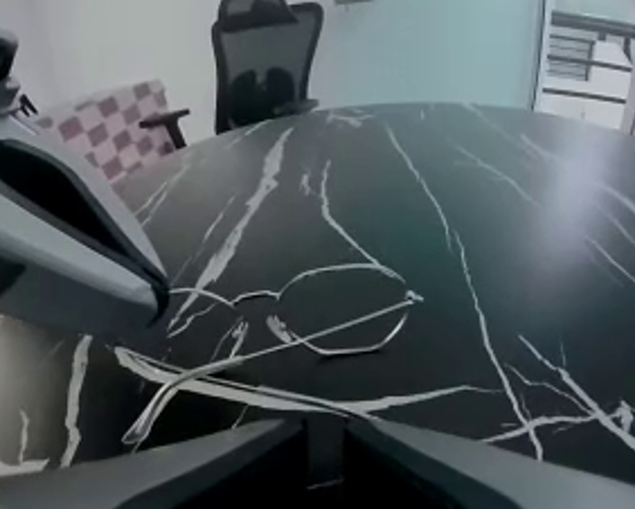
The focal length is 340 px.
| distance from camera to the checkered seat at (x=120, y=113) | 115 cm. |
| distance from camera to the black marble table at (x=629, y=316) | 14 cm. |
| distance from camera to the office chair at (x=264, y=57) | 133 cm. |
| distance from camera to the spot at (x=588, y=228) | 21 cm. |
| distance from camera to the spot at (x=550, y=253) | 19 cm. |
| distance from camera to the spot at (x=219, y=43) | 138 cm. |
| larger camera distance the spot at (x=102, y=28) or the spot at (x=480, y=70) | The spot at (x=102, y=28). |
